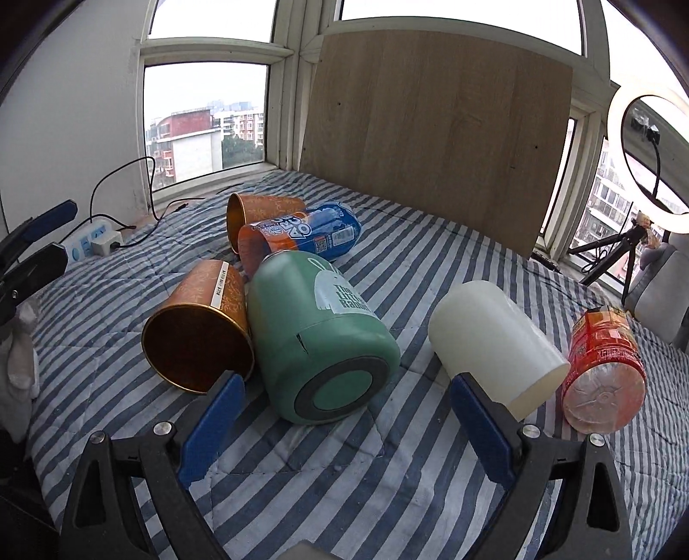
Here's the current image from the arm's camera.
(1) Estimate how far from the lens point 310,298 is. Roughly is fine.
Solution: 133 mm
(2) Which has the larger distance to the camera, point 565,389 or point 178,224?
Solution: Point 178,224
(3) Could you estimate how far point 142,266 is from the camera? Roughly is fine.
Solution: 255 mm
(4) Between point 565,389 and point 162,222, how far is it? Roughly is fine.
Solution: 566 mm
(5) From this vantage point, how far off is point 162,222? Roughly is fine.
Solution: 360 mm
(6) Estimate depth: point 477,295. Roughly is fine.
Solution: 163 mm
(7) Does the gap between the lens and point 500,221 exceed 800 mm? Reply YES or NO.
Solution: NO
